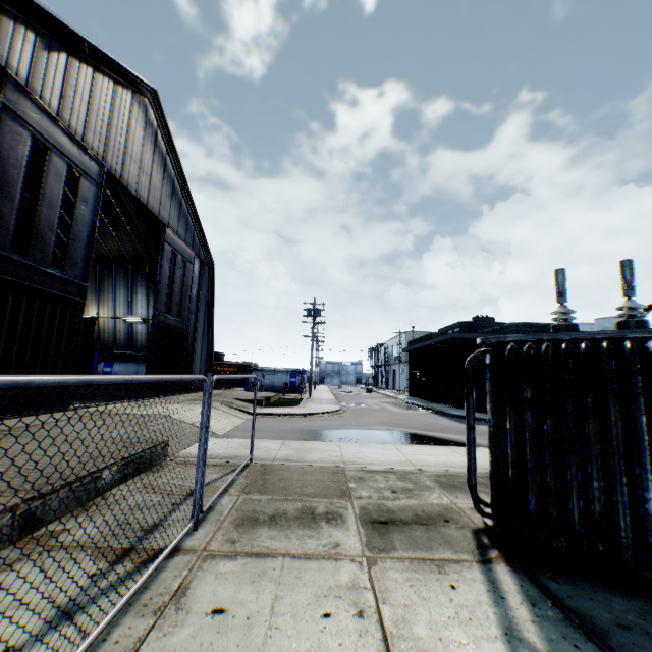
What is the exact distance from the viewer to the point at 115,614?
9.18ft

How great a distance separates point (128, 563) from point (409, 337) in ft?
171

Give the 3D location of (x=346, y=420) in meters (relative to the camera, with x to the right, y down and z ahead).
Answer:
(1.18, 5.32, 18.41)

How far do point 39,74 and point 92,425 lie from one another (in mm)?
12012

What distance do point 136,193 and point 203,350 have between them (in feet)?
45.7

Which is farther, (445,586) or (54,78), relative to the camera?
(54,78)

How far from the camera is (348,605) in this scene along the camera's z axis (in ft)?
10.6

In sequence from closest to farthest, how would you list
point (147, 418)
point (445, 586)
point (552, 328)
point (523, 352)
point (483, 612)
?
point (483, 612), point (445, 586), point (523, 352), point (552, 328), point (147, 418)

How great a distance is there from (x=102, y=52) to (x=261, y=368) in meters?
31.2

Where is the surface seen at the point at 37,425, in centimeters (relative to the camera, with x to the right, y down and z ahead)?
(-835, 287, 943)

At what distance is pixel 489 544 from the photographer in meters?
4.57

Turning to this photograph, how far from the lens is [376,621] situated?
3041 millimetres

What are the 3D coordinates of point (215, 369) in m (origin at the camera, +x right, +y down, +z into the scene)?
(-11.98, 4.69, 35.34)

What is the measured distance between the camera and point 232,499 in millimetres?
5812

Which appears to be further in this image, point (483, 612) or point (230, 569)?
point (230, 569)

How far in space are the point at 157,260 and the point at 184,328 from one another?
8.59m

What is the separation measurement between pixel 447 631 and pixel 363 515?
2.46m

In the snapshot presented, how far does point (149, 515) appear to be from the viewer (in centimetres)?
504

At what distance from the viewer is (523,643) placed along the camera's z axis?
286cm

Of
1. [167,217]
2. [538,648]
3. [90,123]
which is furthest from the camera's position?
[167,217]

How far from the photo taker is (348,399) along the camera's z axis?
113 ft

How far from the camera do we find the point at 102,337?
2888 centimetres

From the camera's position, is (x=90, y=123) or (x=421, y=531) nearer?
(x=421, y=531)
